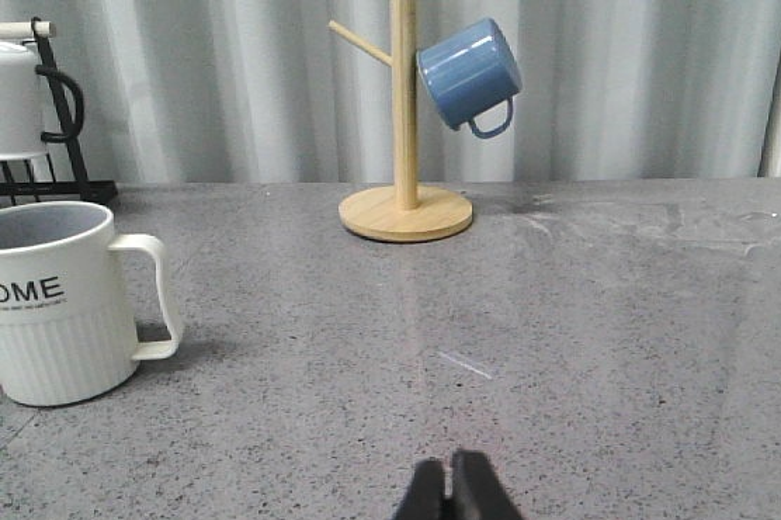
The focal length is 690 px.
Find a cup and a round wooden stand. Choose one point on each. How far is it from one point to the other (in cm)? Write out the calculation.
Cup: pixel (70, 347), depth ≈ 38.0 cm
Round wooden stand: pixel (370, 214), depth ≈ 64.1 cm
Gap in the image plane ≈ 17.6 cm
Depth gap = 64.1 - 38.0 = 26.1 cm
Straight-line distance = √(gap in the image plane² + depth gap²) = √(17.6² + 26.1²) = 31.5 cm
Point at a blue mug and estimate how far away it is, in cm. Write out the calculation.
Position in the image: (469, 70)
Edge pixels: (436, 104), (516, 63)
Size in pixels = √((516 - 436)² + (104 - 63)²) = 90 px
Real size ≈ 7.6 cm
Distance = focal length × real size / size in pixels = 690 × 7.6 / 90 = 58.3 cm
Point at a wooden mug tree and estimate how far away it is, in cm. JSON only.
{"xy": [408, 211], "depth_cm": 64.7}
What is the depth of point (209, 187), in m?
0.771
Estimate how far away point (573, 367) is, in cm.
42.3
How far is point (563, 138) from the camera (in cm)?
78.9
